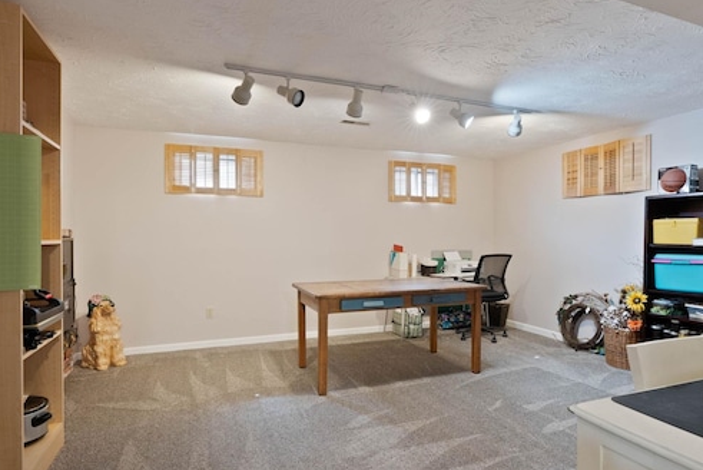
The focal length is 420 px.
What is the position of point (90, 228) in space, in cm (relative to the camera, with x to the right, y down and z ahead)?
(-263, -6, 433)

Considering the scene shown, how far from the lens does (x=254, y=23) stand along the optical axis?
2207 mm

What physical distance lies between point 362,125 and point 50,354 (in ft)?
10.2

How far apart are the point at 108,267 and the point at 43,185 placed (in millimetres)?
2122

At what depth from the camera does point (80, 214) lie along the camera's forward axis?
429 centimetres

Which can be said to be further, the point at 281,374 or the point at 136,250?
the point at 136,250

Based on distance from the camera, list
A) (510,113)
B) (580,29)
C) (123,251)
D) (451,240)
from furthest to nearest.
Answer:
(451,240) > (123,251) > (510,113) > (580,29)

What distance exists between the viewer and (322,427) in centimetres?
274

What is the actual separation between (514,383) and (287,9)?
10.5ft

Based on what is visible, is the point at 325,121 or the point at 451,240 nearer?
the point at 325,121

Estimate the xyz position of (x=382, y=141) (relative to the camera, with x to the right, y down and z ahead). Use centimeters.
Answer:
(37, -108, 491)

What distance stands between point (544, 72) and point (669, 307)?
241 centimetres

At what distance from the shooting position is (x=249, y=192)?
483cm

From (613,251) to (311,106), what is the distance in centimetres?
338

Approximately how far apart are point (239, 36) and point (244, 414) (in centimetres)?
241

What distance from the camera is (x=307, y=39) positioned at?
238 cm

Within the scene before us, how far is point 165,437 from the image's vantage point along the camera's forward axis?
103 inches

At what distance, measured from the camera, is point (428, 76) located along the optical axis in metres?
2.87

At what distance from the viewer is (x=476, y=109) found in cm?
362

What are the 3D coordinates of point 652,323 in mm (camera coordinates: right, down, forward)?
(2725, 797, 3774)

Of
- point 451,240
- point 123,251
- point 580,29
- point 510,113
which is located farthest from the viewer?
point 451,240

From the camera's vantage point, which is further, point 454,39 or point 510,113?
point 510,113

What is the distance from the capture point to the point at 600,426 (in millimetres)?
999
